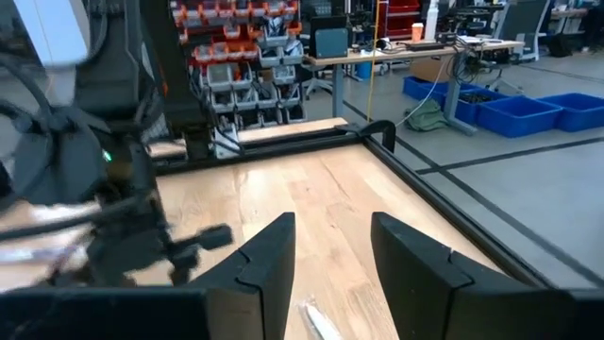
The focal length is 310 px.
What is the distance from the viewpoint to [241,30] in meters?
2.046

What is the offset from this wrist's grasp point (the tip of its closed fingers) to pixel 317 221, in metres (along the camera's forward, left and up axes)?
(0.367, -0.011, -0.060)

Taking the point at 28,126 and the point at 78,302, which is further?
the point at 28,126

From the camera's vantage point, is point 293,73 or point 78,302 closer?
point 78,302

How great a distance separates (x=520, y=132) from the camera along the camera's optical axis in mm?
2636

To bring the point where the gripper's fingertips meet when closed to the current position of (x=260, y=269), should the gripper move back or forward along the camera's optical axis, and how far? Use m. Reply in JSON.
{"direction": "back", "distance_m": 0.045}

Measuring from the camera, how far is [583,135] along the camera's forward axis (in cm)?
260.1

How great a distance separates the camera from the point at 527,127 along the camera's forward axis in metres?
2.621

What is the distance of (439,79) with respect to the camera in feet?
9.803

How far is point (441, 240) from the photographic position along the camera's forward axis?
1.397ft

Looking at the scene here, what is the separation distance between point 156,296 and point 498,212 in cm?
211.8

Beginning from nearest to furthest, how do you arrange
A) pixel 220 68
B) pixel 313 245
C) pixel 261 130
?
pixel 313 245
pixel 261 130
pixel 220 68

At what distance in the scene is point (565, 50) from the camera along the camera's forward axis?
4344 millimetres

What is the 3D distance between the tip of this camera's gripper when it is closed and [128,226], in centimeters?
21.5

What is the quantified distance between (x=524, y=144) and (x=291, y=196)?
2.723m

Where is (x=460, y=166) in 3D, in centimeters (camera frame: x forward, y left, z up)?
(227.4, -117.0, 3.5)

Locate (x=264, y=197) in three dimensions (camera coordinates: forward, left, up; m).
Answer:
(0.542, 0.069, -0.047)

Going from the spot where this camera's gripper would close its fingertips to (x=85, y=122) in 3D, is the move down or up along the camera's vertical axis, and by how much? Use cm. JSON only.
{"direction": "up", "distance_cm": 5.6}

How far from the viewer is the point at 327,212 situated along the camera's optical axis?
0.497 m

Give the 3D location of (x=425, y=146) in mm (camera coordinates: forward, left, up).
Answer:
(2589, -1032, 207)

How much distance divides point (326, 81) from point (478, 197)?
7.904 feet

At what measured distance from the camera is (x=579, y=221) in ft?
5.538

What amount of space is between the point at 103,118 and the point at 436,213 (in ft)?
1.487

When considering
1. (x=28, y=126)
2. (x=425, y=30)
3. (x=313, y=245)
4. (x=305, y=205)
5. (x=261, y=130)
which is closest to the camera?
(x=28, y=126)

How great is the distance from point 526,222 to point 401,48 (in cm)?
152.5

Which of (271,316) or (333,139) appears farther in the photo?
(333,139)

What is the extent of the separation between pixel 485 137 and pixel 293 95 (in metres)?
1.742
